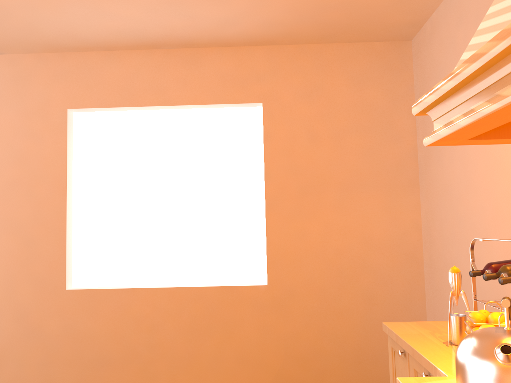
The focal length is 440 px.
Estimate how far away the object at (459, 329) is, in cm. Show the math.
Edges: (457, 313), (458, 345)
True size ≈ 11.9 cm
Apparent size = sqrt((458 - 457)^2 + (345 - 313)^2) = 32 px
Depth = focal length * true size / apparent size = 440 * 11.9 / 32 = 163.6 cm
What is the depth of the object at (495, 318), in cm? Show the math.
Edges: (487, 319), (504, 319)
True size ≈ 5.7 cm
Apparent size = 504 - 487 = 17 px
Depth = focal length * true size / apparent size = 440 * 5.7 / 17 = 147.5 cm
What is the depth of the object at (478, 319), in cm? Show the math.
Edges: (467, 319), (486, 319)
True size ≈ 6.5 cm
Apparent size = 486 - 467 = 19 px
Depth = focal length * true size / apparent size = 440 * 6.5 / 19 = 150.5 cm
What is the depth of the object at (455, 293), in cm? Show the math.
Edges: (457, 267), (456, 345)
True size ≈ 29.1 cm
Apparent size = sqrt((457 - 456)^2 + (345 - 267)^2) = 78 px
Depth = focal length * true size / apparent size = 440 * 29.1 / 78 = 164.2 cm
